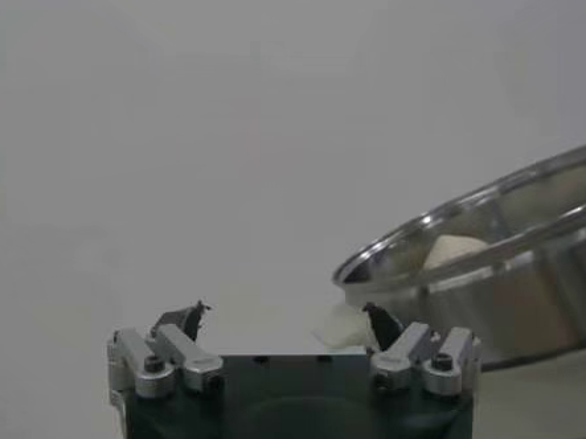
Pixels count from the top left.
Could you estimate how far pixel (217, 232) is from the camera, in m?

0.644 m

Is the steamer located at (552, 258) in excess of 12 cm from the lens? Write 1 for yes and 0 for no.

1

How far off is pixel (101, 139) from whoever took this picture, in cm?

61.1 cm

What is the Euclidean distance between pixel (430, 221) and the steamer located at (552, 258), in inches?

7.8 in

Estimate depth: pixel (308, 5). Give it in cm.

69.9 cm

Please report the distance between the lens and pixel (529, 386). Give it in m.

0.279 m

